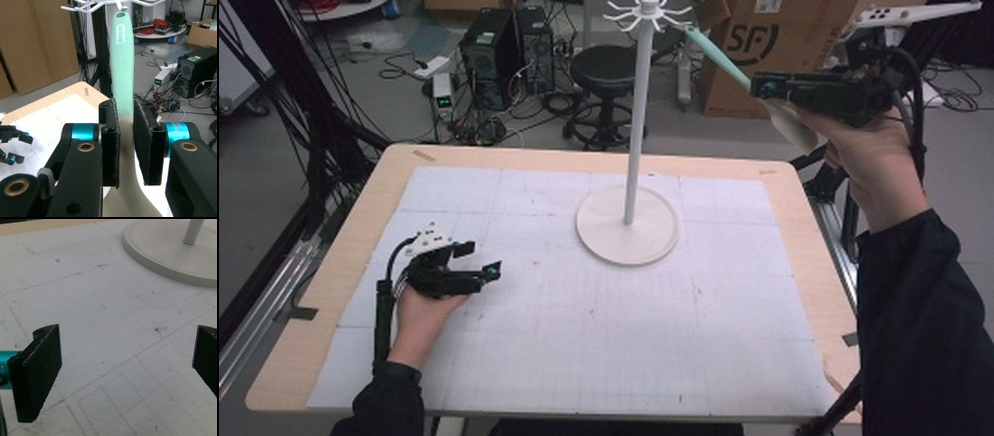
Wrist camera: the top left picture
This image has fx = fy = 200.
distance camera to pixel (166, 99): 175.5 centimetres
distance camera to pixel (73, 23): 225.3 centimetres
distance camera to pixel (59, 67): 225.1 centimetres
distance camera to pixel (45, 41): 200.9 centimetres
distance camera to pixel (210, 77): 172.9 centimetres
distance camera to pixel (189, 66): 159.7 centimetres
